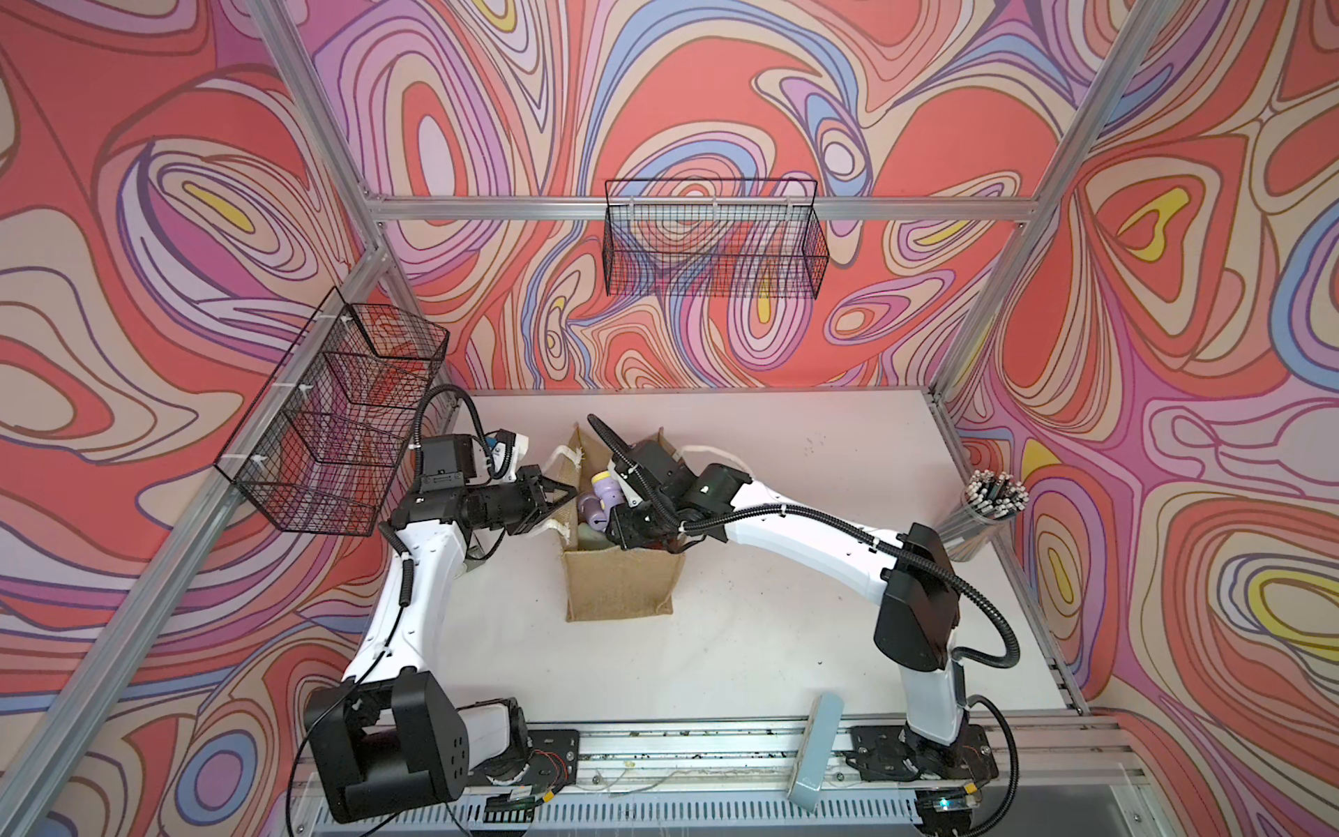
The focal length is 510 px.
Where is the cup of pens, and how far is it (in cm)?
(989, 502), 82.3 cm
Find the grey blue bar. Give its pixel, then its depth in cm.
(828, 706), 77.3 cm
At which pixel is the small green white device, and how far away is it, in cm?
(471, 563), 92.8 cm
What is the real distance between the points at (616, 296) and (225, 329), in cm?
64.0
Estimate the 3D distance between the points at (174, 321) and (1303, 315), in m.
1.222
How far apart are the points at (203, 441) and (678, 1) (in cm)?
83.8
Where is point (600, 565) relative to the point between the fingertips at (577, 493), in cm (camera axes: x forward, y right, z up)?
-6.1, 4.4, -9.5
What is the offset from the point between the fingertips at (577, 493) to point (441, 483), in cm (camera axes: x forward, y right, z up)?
-15.7, -13.7, 2.8
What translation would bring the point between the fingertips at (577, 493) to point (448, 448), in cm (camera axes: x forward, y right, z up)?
-15.3, -13.2, 7.2
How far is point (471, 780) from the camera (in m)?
0.728
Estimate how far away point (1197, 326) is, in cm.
64.9
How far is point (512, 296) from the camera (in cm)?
106.7
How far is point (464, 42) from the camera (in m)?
0.745
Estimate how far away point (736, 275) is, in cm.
103.2
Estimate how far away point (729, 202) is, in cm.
89.8
